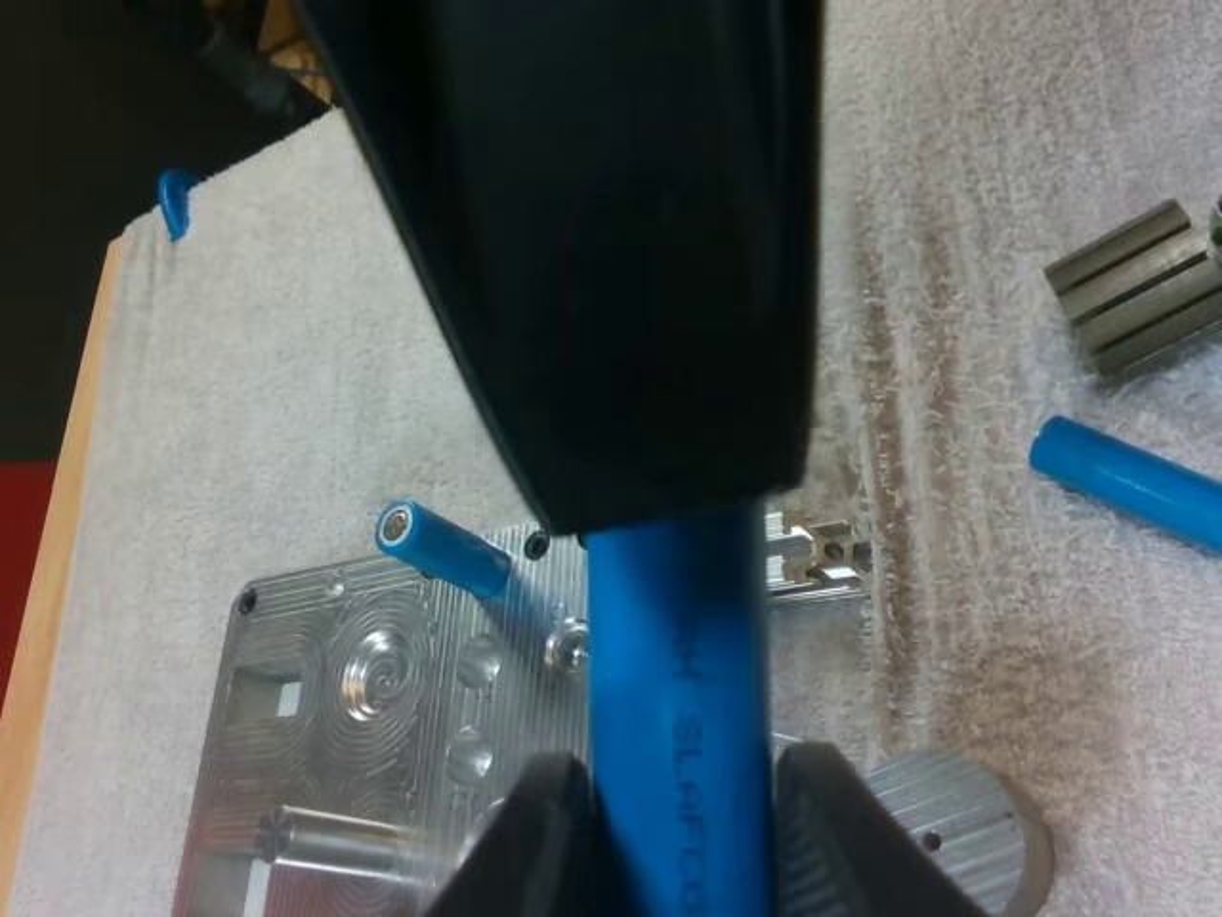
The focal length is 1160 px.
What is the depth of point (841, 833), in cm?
7.7
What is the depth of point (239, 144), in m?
1.149
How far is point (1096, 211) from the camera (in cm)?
38.4
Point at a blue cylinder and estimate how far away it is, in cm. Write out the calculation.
Location: (1079, 457)
Edge pixels: (1121, 508), (1145, 452)
Apparent size = sqrt((1145 - 1121)**2 + (508 - 452)**2) = 61 px
True size ~ 1.7 cm
Distance from the camera = focal length * true size / apparent size = 1160 * 1.7 / 61 = 32.3 cm
